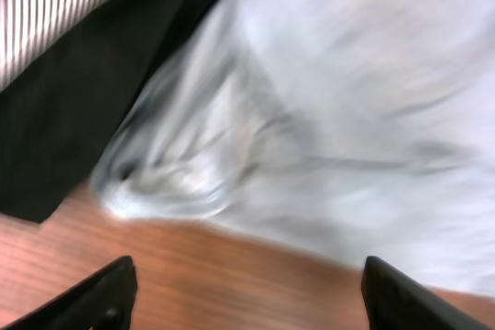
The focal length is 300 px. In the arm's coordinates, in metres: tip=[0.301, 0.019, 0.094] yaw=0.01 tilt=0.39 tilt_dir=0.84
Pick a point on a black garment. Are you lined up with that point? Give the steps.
Black garment: pixel (32, 142)
Spot straight below the gripper: (207, 189)
Error right in the picture ≈ -0.074 m
Error up in the picture ≈ 0.039 m
Picture right, in the arm's axes = (cos(yaw), sin(yaw)) = (cos(0.01), sin(0.01)) = (1.000, 0.010)
Picture up, in the arm's axes = (-sin(yaw), cos(yaw)) = (-0.010, 1.000)
Move = error right × picture right + error up × picture up = -0.074 × (1.000, 0.010) + 0.039 × (-0.010, 1.000) = (-0.074, 0.038) m
Goal = tip + move = (0.301, 0.019) + (-0.074, 0.038) = (0.227, 0.057) m
Length of the move = √((-0.074)² + 0.038²) = 0.083 m
Lined up (within 0.02 m)? 0.083 ≥ 0.02, so no
